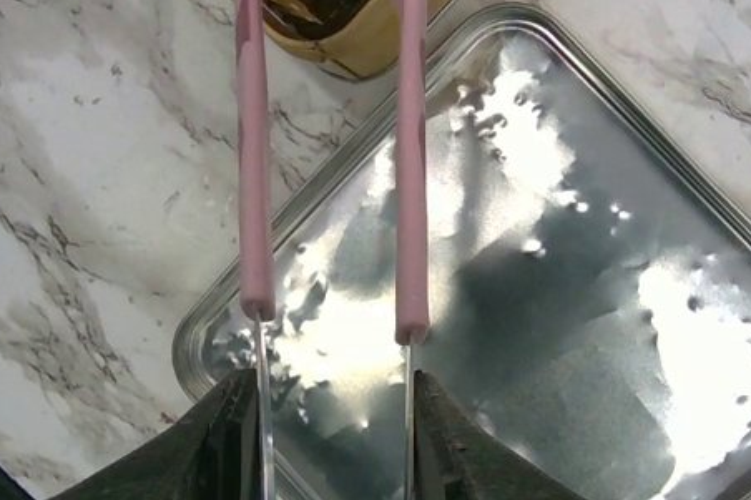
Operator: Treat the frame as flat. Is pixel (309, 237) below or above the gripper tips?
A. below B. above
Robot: B.
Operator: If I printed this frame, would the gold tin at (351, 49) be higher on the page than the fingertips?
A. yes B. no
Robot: A.
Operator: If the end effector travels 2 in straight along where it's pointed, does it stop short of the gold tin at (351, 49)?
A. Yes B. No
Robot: A.
